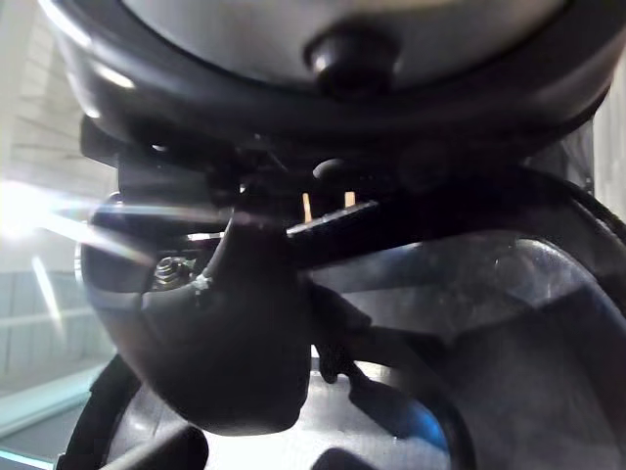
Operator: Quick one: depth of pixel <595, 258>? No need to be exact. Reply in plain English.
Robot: In camera coordinates, pixel <595, 258> has a depth of 9 centimeters.
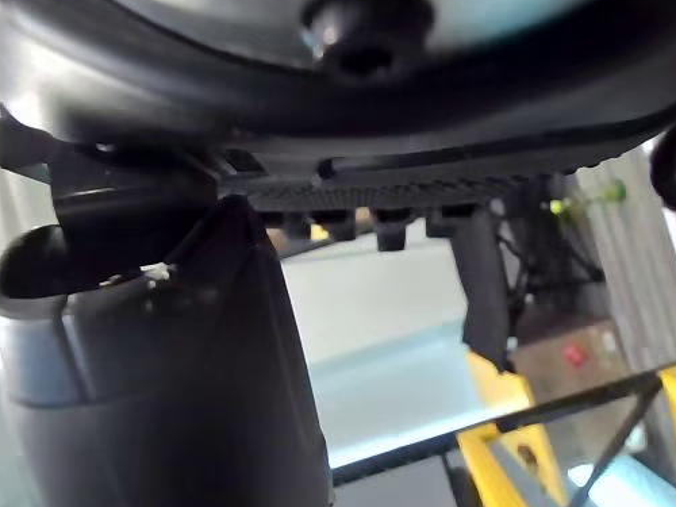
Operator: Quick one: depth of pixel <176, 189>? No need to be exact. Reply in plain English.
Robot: In camera coordinates, pixel <176, 189> has a depth of 7 centimeters.
